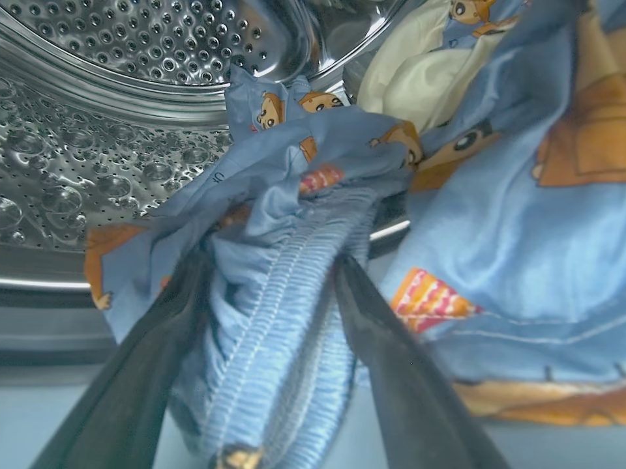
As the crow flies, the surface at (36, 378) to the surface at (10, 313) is 3.0cm.
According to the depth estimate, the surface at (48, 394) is 10.0cm from the camera.
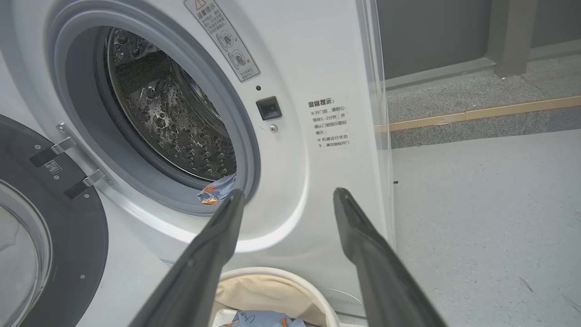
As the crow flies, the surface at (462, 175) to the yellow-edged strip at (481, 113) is 25.6cm.
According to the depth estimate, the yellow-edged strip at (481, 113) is 79.9cm from the camera.
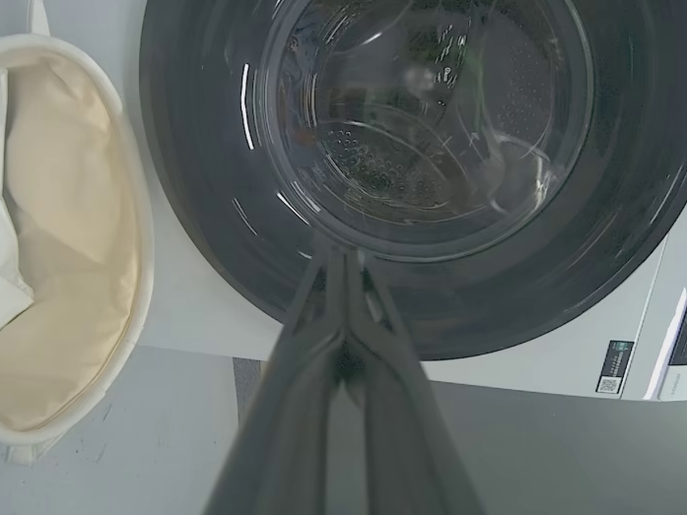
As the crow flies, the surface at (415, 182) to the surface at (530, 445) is 160.9cm.
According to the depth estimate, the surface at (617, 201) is 43.3cm from the camera.
